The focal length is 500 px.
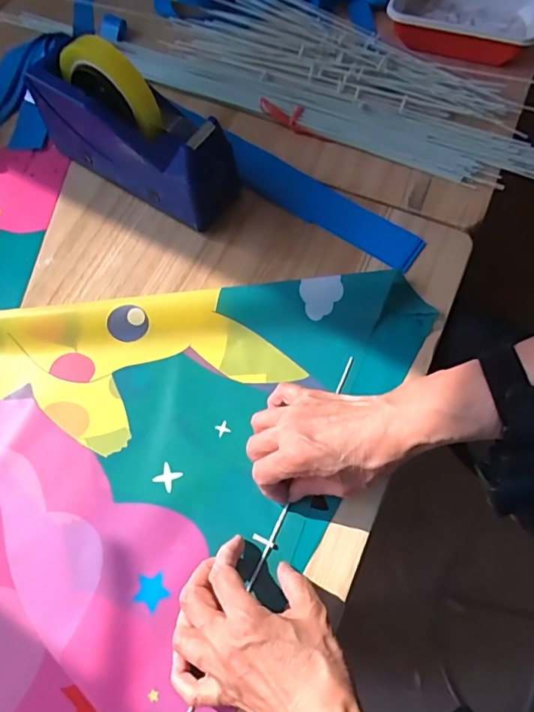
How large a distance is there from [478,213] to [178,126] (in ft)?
0.986

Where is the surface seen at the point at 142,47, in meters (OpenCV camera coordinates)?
(-0.152, -0.375, 0.609)

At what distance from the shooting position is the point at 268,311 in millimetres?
461

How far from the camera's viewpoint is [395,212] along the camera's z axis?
0.506 metres

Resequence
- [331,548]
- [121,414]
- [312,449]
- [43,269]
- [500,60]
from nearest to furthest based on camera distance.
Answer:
[312,449] → [331,548] → [121,414] → [43,269] → [500,60]

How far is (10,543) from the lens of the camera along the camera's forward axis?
39.9 centimetres

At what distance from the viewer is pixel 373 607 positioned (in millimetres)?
831

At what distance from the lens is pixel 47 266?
49.9cm

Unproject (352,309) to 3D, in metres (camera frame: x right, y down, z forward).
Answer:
(0.077, -0.042, 0.451)

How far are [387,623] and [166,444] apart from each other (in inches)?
23.97

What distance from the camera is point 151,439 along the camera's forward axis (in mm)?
427

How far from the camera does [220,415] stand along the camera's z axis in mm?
433

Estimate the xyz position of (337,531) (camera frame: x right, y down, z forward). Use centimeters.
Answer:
(5.5, 13.8, 39.5)

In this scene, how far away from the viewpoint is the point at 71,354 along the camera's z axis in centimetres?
45.9

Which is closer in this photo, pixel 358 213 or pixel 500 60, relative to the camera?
pixel 358 213

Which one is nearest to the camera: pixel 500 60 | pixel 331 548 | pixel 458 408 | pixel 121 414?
pixel 458 408

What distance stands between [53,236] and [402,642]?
2.591 ft

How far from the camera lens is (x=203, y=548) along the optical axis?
388 millimetres

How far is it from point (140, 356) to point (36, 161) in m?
0.273

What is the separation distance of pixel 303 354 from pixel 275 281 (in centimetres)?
8.0

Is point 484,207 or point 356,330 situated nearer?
point 356,330

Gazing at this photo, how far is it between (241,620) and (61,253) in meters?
0.382

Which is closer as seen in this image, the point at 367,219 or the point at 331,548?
the point at 331,548
